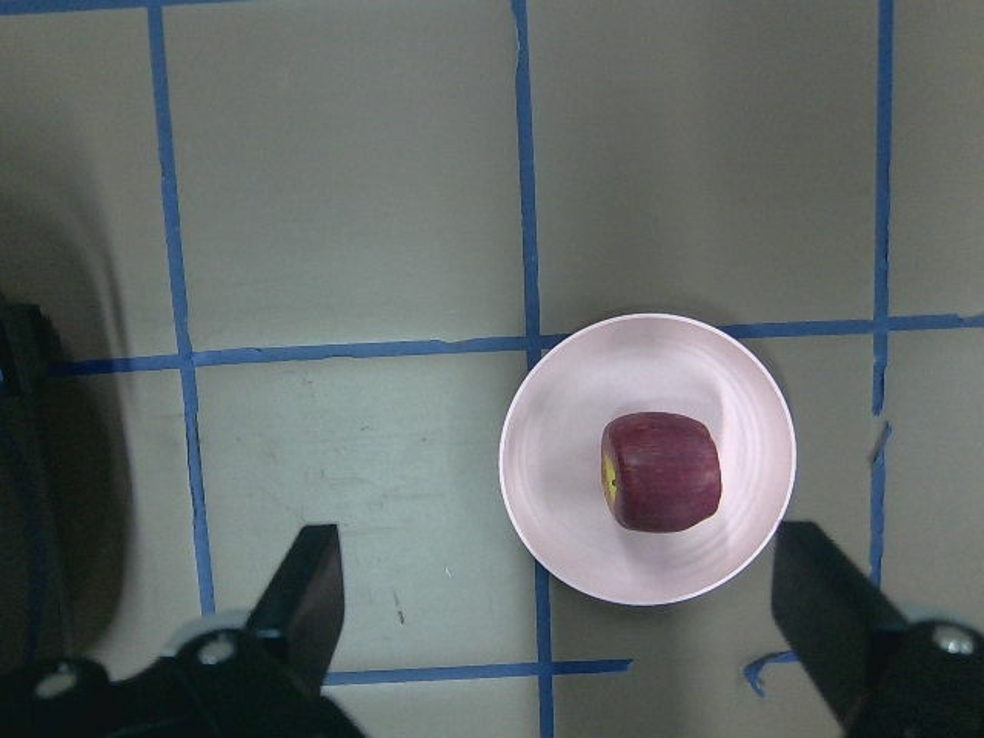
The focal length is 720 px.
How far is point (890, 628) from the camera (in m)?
0.108
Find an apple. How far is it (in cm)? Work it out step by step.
Location: (661, 468)
Opposite edges: (661, 412), (661, 531)
Apparent span = 531 − 412 = 119 px
Real span ≈ 7.1 cm
Depth = focal length × real span ÷ apparent span = 720 × 7.1 ÷ 119 = 43.0 cm
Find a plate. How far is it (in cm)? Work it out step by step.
Location: (651, 362)
Opposite edges: (500, 459), (795, 459)
Apparent span = 795 − 500 = 295 px
Real span ≈ 19.6 cm
Depth = focal length × real span ÷ apparent span = 720 × 19.6 ÷ 295 = 47.8 cm
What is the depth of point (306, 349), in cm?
49.2
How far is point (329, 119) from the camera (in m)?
0.475
